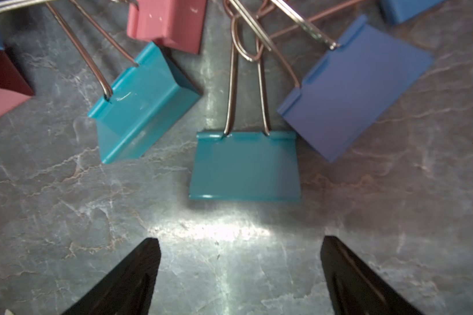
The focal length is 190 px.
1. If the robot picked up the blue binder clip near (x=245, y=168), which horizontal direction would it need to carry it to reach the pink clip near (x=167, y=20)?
left
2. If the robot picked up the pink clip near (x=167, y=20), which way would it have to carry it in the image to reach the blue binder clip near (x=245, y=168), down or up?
down
